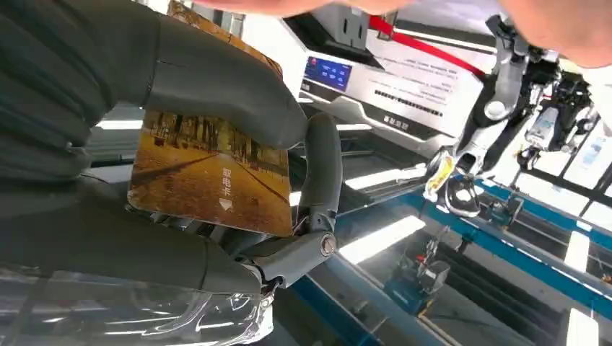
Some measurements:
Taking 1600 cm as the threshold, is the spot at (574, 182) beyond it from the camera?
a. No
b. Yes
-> a.
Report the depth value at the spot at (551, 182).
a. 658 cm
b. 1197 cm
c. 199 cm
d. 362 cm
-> a.
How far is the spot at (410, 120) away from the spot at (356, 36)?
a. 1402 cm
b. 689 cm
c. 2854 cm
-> b.
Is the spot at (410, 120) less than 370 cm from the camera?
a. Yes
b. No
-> b.
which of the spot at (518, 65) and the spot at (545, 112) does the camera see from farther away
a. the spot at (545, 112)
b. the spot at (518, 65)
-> a.
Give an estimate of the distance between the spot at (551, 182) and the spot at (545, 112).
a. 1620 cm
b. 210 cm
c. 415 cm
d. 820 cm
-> c.
